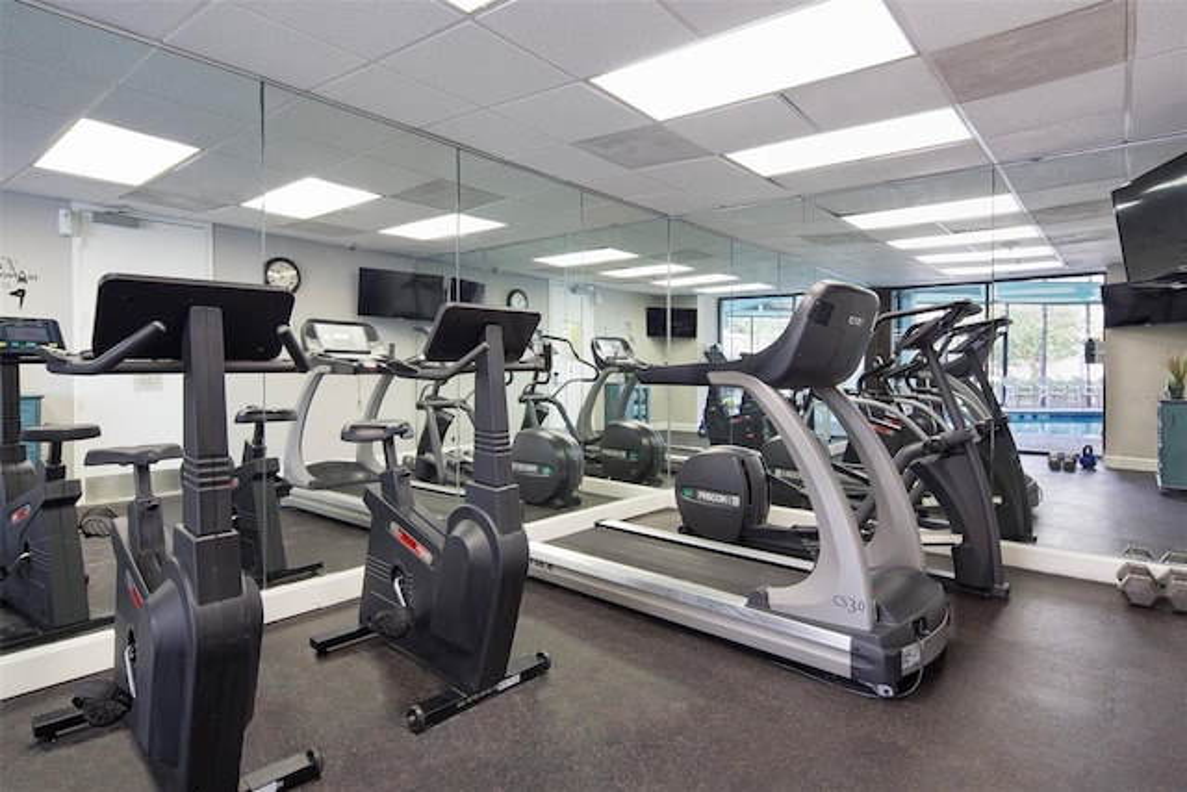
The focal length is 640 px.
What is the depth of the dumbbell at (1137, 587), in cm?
320.7
